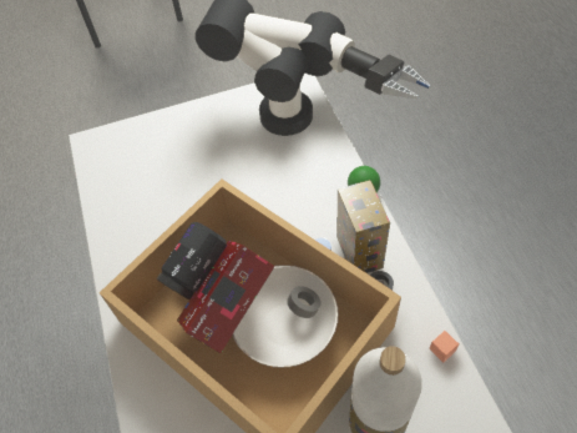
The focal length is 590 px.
Query: Is distance camera to the bottle seen at (383, 399) smaller than 50 cm? Reply YES or NO.
Result: NO
Query: Judging from the image, how far is the bottle seen at (383, 399) from the box seen at (224, 296) (centimeters)? Just the number.
Result: 31.1
Query: Distance between the spot at (271, 121) and the cube seen at (444, 346) please
(in centimeters) Just the number.
Result: 60.5
Query: I'd like the distance from the camera to the box seen at (224, 296). (in centimeters) Just the number.
Result: 93.1
Query: Need depth of the cube seen at (444, 346) from the camera. (in centimeters) Just the number.
Result: 99.4
